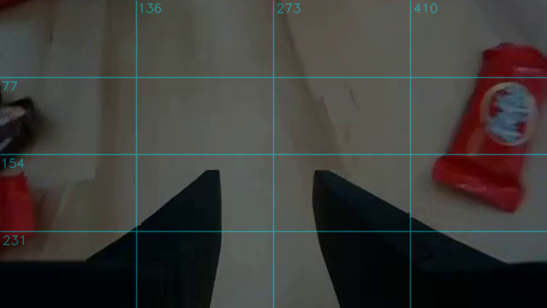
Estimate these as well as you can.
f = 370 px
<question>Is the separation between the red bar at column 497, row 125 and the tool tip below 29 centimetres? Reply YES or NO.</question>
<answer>YES</answer>
